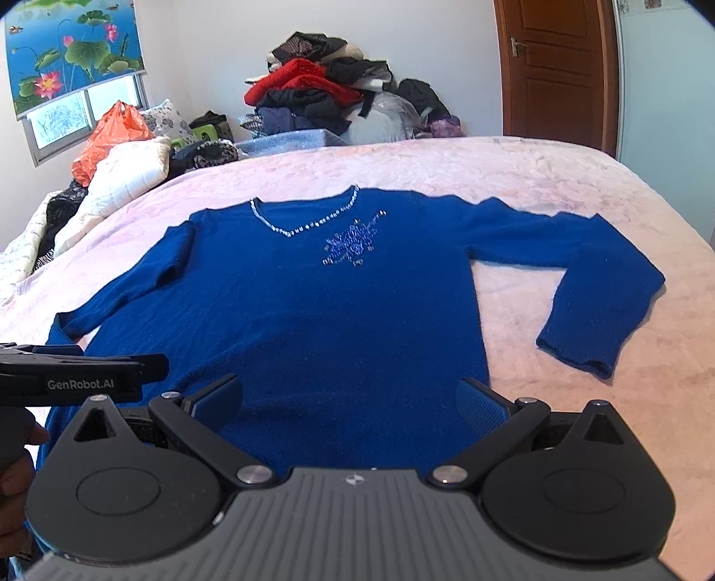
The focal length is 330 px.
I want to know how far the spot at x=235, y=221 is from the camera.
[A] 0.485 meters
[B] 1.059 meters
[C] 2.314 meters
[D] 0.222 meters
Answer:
A
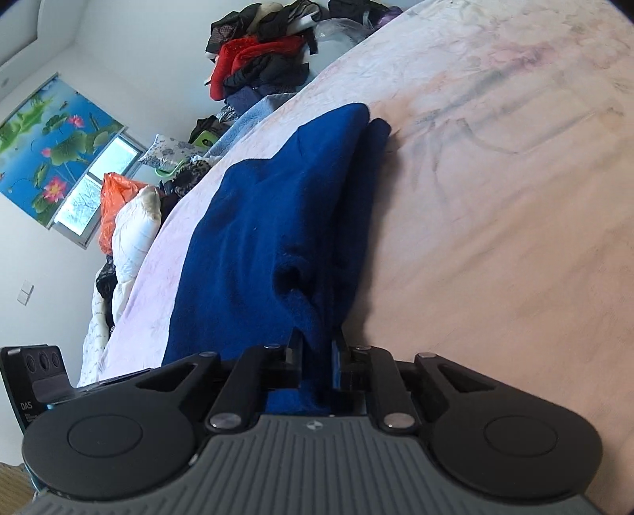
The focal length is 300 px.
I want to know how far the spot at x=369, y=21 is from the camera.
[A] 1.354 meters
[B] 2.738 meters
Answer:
A
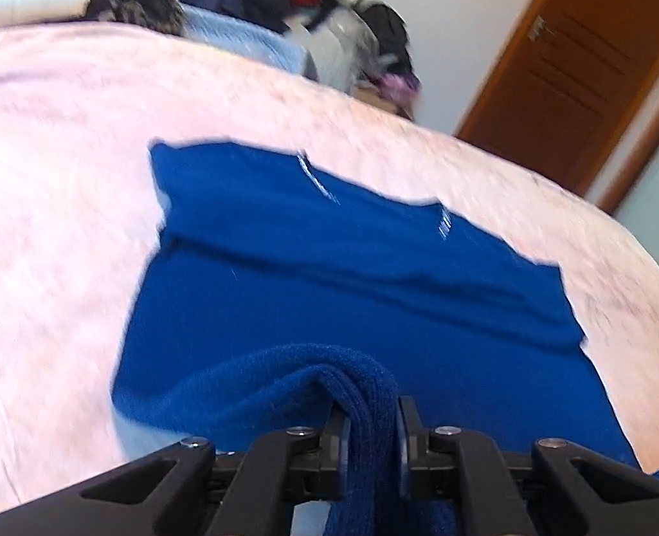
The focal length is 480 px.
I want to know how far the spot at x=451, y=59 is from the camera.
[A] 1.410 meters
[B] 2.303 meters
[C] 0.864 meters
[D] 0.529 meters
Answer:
B
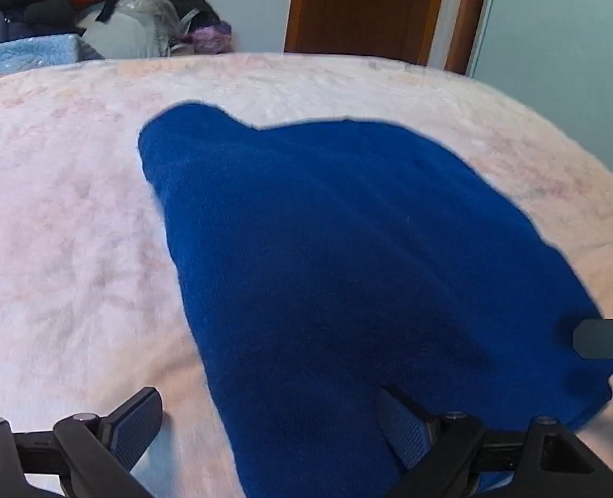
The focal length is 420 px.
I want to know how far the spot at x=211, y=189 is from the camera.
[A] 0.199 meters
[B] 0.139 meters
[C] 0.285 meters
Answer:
A
